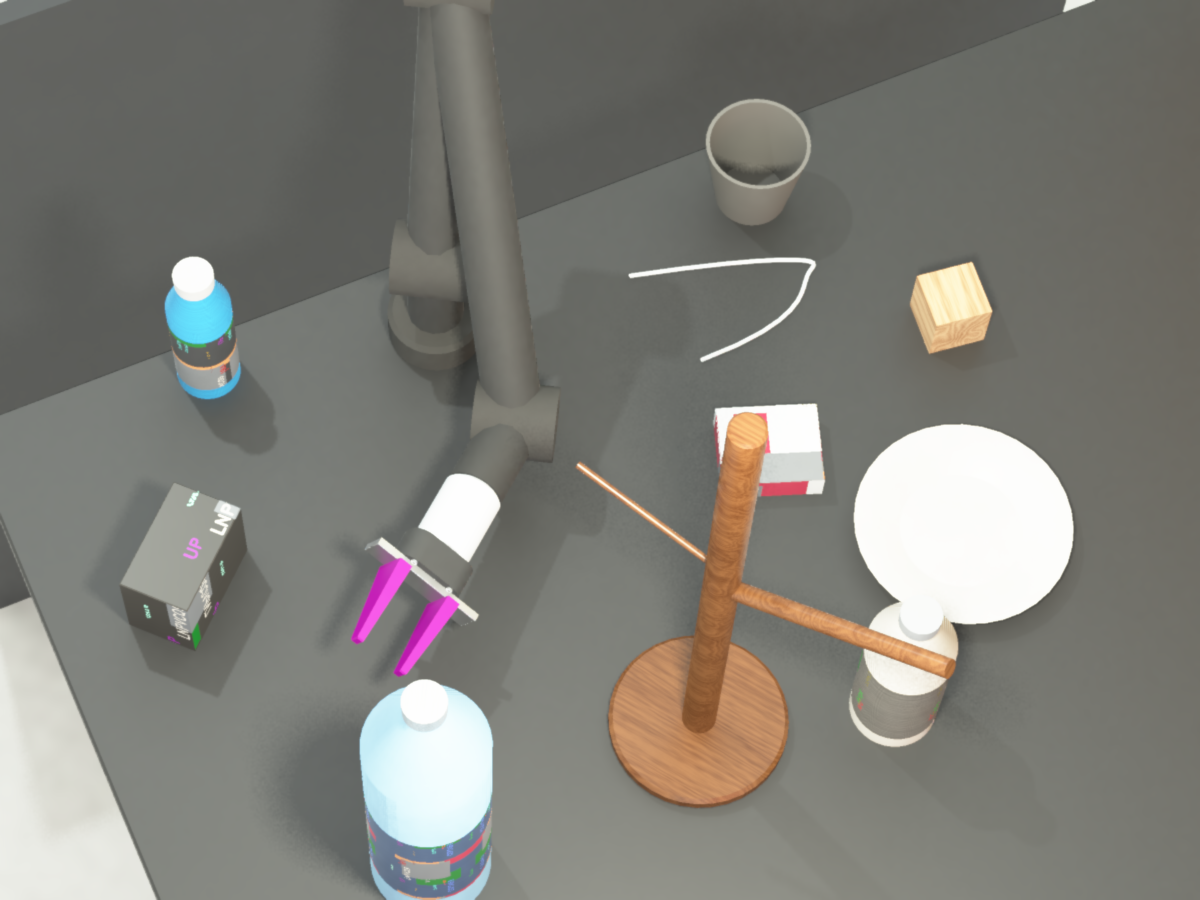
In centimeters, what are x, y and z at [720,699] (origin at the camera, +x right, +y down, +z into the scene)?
(9.0, 18.6, 235.1)

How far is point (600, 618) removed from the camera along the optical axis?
2.392 m

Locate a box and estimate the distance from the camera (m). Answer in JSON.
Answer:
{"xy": [184, 566], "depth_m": 2.316}

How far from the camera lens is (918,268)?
253.6 centimetres

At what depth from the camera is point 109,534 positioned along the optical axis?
94.83 inches

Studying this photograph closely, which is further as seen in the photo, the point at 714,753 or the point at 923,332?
the point at 923,332

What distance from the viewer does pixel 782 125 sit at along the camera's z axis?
2.521 metres

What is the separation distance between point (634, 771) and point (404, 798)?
0.295m

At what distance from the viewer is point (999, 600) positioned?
239.6cm

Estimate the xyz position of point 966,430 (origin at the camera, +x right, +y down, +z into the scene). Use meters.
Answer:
(0.285, -0.015, 2.453)

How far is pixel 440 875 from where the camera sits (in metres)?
2.202

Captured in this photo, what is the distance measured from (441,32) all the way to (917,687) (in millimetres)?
578

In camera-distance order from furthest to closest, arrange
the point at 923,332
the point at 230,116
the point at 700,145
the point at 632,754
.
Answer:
1. the point at 700,145
2. the point at 230,116
3. the point at 923,332
4. the point at 632,754

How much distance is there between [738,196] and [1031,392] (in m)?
0.278

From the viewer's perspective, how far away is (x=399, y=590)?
2.396 meters

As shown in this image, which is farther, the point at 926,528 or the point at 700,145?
the point at 700,145

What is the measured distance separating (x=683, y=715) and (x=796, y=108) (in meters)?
1.007

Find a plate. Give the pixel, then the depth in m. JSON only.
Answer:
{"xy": [964, 522], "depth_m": 2.433}

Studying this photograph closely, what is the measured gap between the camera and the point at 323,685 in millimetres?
2360
